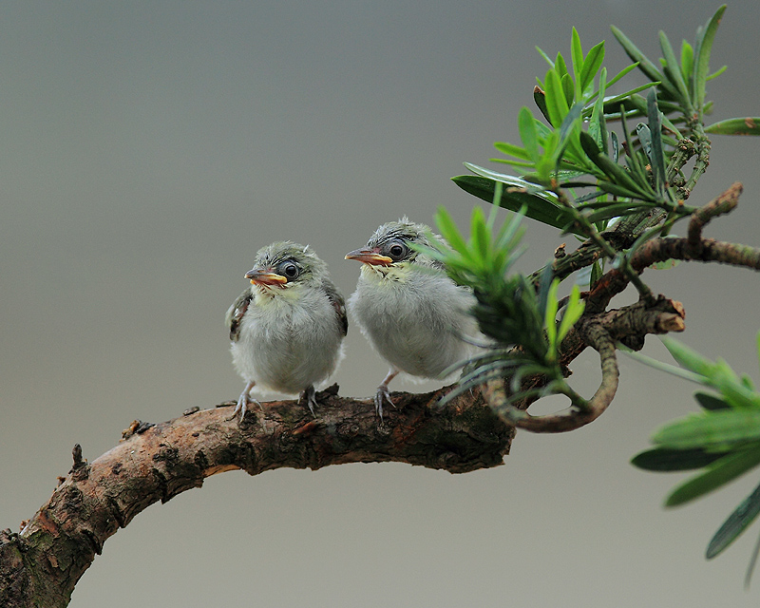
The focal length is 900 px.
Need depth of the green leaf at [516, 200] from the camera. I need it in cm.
29.9 cm or so.

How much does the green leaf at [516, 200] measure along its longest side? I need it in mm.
Approximately 46 mm.

